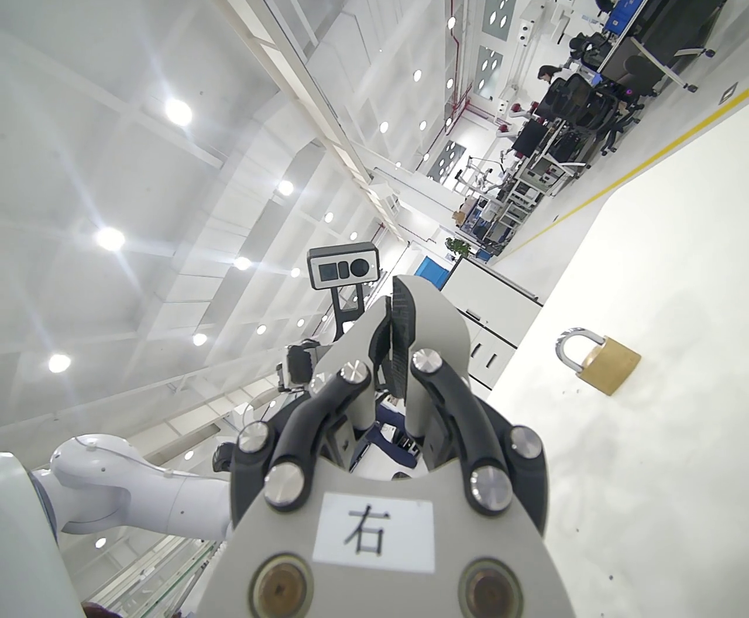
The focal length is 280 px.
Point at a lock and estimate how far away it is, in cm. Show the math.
Location: (610, 363)
Edges: (581, 378), (606, 337)
Span in the image = √((606 − 581)² + (378 − 337)²) = 48 px
True span ≈ 4.3 cm
Distance from the camera = focal length × true span / span in the image = 280 × 4.3 / 48 = 25.1 cm
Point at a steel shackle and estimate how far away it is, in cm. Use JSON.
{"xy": [570, 333], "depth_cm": 25.2}
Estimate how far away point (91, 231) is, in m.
2.361
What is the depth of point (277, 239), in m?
4.492
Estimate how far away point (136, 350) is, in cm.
337.8
